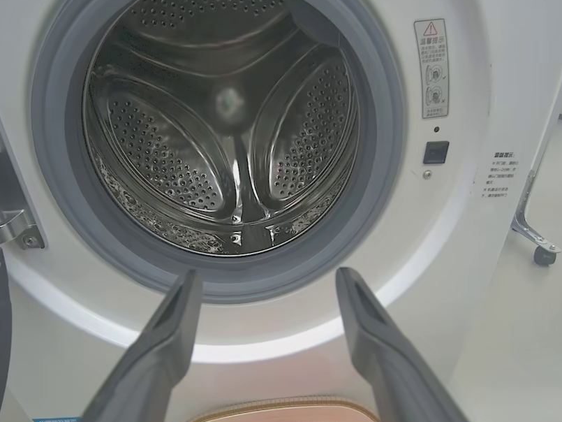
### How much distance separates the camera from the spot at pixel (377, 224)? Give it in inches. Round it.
15 inches.

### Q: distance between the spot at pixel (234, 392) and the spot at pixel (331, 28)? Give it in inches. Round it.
17 inches.

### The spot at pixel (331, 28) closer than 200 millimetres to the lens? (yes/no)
No.

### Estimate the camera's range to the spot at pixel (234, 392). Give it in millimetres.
426 millimetres.

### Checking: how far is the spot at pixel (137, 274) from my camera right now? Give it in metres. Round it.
0.35 metres.

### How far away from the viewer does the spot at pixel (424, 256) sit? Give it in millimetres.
378 millimetres.

